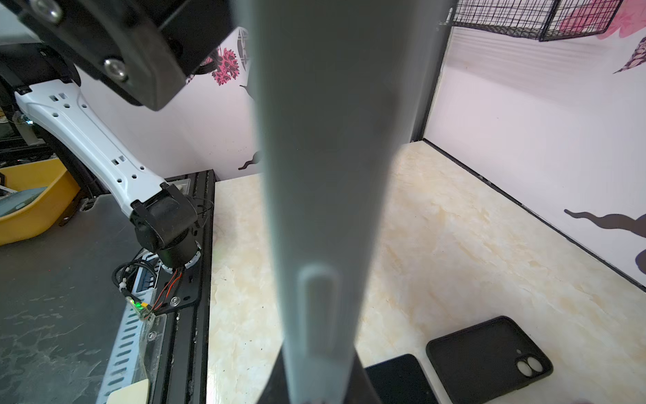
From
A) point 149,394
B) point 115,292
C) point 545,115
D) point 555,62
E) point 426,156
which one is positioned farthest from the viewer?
point 426,156

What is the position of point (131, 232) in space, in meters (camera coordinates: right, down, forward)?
(-0.426, 0.063, 0.504)

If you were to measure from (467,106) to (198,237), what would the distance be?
0.79 m

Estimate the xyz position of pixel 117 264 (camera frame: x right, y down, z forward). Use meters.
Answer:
(-0.400, 0.114, 0.444)

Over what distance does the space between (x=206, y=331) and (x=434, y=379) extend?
332 mm

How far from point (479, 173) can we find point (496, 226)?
22.7 cm

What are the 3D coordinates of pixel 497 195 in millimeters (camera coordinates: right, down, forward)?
(441, -17, 597)

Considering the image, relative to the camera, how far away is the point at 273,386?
6.3 centimetres

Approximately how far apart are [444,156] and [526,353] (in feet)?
1.74

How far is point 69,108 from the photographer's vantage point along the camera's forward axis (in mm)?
304

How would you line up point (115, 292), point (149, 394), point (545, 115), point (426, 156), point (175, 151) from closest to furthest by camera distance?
point (149, 394) < point (115, 292) < point (545, 115) < point (175, 151) < point (426, 156)

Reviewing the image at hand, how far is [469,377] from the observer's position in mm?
84

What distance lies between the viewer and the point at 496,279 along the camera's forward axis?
1.402ft

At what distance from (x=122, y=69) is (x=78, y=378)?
16.98 inches

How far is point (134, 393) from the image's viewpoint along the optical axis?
62 millimetres

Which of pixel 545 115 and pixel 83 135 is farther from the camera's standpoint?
pixel 545 115

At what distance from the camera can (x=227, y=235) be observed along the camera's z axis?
0.50 metres

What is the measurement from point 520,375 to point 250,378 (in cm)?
35.6

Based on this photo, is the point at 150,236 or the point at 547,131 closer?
the point at 150,236

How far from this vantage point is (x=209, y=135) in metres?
0.64

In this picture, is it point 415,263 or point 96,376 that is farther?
point 415,263

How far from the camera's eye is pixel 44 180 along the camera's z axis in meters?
0.61

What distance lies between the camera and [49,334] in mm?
350
